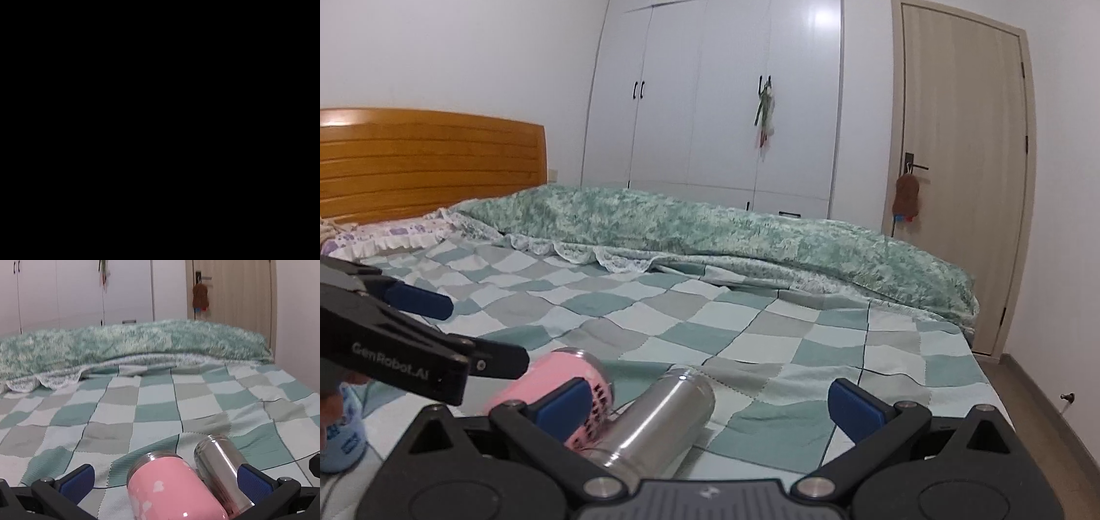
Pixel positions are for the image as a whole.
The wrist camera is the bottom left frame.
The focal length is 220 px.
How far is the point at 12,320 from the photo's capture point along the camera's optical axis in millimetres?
1809

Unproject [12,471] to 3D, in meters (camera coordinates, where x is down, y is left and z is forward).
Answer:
(0.139, 0.267, 0.319)

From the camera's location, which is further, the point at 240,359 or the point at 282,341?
the point at 282,341

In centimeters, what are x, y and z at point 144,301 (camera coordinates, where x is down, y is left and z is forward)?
(-78.8, 14.0, 189.1)

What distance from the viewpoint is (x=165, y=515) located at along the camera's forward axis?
0.570ft

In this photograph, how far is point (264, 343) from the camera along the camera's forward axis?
96.7 cm

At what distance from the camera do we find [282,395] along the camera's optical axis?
20.76 inches

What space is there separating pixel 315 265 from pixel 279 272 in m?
0.56

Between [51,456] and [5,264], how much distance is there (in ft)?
7.64

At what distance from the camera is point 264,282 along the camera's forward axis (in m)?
1.88

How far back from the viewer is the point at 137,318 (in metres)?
1.93

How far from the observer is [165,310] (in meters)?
1.93

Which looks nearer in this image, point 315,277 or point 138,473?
point 138,473

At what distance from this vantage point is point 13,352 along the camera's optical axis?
0.91 m

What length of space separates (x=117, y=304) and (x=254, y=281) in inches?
51.57

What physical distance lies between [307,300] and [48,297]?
2312mm

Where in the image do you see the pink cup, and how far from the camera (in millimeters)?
[173,495], 190 millimeters

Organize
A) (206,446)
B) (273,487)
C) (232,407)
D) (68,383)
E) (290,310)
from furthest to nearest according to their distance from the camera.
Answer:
1. (290,310)
2. (68,383)
3. (232,407)
4. (206,446)
5. (273,487)
